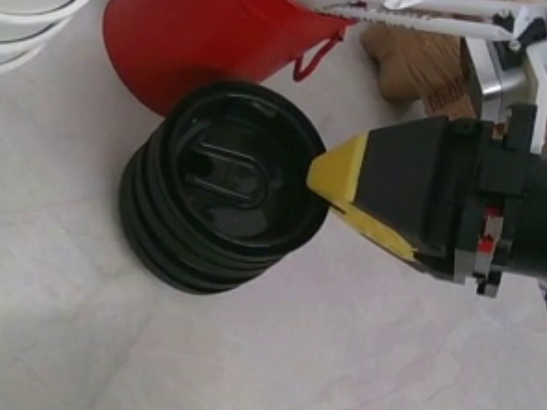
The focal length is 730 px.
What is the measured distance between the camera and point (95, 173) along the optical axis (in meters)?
0.38

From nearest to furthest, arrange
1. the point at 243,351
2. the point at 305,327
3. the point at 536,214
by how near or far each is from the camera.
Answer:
the point at 536,214, the point at 243,351, the point at 305,327

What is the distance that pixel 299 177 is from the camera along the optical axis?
1.233 feet

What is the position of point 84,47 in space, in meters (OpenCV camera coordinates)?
(-0.104, -0.086, 0.403)

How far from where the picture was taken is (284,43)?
375 mm

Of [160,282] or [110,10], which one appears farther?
[110,10]

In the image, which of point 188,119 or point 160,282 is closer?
point 188,119

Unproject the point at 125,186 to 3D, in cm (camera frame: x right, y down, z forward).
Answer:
(-7.5, -0.9, 36.7)

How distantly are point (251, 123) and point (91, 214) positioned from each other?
0.303 feet

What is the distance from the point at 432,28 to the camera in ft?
1.14

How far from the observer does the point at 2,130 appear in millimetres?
348

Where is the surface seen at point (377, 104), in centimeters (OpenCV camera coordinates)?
(8.3, -8.0, 59.1)

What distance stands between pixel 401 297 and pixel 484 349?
0.346 ft

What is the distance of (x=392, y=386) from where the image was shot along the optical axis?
18.85 inches

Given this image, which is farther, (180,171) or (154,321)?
(154,321)

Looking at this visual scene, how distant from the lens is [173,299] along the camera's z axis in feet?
1.25

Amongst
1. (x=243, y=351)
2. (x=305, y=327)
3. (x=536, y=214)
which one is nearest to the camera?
(x=536, y=214)

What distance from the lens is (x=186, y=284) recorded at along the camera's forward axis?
1.203 feet

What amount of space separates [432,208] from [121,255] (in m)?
0.16

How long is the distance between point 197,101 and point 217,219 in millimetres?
57

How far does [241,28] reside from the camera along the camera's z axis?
365 mm

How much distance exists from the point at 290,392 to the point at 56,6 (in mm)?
273

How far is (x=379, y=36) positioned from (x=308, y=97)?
10.3cm
